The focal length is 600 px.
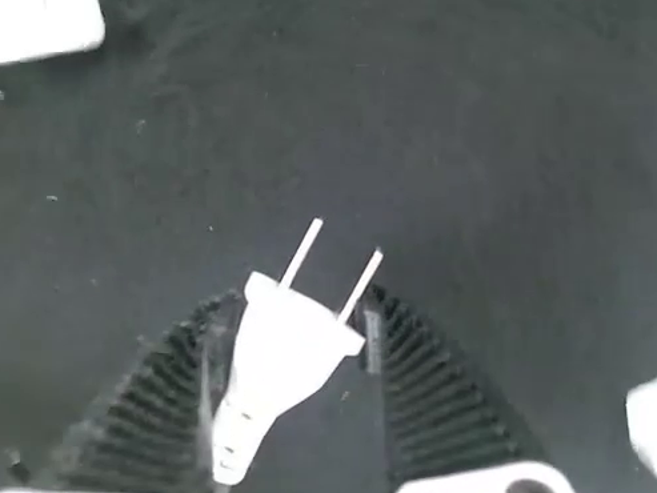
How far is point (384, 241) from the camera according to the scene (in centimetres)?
21.0

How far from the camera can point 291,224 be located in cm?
20.1

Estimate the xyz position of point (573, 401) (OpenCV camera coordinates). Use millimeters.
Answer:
(104, 66, 259)

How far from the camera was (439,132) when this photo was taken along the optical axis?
198mm

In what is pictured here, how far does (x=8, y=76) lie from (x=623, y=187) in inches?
8.06

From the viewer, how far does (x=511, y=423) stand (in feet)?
0.300

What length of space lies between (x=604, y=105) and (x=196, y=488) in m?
0.184

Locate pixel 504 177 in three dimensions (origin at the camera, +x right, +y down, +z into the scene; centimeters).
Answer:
(6.1, -2.4, 20.9)

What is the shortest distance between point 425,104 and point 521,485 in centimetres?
13.7

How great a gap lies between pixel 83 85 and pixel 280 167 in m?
0.061

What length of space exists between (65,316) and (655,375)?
0.237m

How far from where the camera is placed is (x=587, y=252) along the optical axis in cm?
23.0

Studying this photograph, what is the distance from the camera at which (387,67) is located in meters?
0.186

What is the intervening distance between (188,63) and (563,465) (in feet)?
0.757

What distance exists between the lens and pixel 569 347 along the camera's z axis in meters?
0.246

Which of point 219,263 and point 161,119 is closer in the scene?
point 161,119

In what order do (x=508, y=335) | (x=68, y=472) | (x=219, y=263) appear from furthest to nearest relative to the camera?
(x=508, y=335) → (x=219, y=263) → (x=68, y=472)

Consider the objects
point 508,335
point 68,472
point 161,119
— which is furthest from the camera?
point 508,335

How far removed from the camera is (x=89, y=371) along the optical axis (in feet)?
0.679

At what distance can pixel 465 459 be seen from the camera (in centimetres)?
8.6

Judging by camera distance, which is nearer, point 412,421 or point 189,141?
point 412,421

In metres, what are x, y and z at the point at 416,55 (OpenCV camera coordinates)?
(0.027, -0.059, 0.186)

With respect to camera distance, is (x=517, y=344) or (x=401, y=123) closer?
(x=401, y=123)
